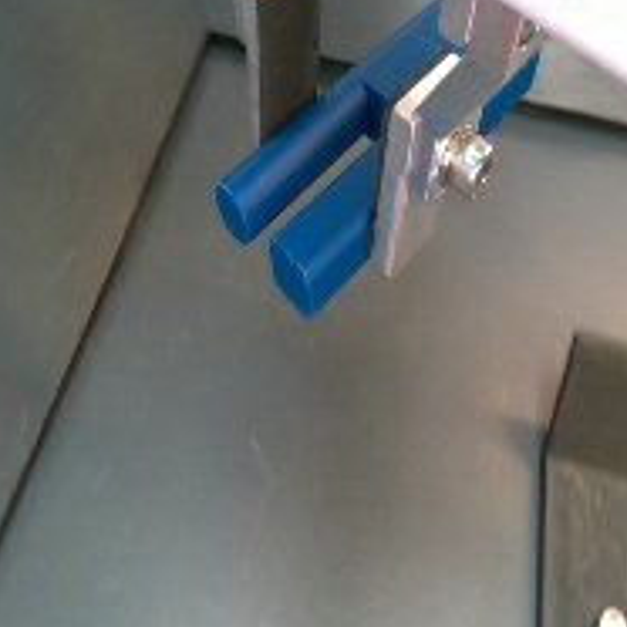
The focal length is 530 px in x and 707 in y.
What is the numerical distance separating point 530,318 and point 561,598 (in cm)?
9.3

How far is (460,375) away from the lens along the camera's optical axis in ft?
0.780

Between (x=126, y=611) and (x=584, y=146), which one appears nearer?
(x=126, y=611)

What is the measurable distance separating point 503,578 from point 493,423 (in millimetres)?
47

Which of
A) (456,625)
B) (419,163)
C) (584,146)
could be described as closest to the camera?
(419,163)

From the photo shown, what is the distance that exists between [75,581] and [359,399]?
0.416 ft

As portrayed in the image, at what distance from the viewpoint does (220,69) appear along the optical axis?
310 millimetres

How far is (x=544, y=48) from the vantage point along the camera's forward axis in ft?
0.918

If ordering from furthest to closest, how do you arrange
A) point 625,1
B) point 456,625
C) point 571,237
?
point 571,237 > point 456,625 > point 625,1

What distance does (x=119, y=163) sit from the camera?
259 mm

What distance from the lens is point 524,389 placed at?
236 millimetres

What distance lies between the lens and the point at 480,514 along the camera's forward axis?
216 mm

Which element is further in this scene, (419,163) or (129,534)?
(129,534)

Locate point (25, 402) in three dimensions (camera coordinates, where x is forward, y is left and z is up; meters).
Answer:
(0.217, 0.120, -0.028)

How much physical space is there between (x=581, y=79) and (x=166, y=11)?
8.94 inches

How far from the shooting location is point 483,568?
0.684 feet

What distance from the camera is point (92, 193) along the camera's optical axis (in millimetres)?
247

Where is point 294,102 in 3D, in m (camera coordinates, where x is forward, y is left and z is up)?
(0.154, 0.006, 0.047)

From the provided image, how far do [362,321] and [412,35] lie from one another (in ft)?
0.339

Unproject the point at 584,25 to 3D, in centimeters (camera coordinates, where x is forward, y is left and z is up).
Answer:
(6.4, -3.4, 2.7)

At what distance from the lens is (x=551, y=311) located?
9.82 inches

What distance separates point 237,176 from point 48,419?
14.4cm
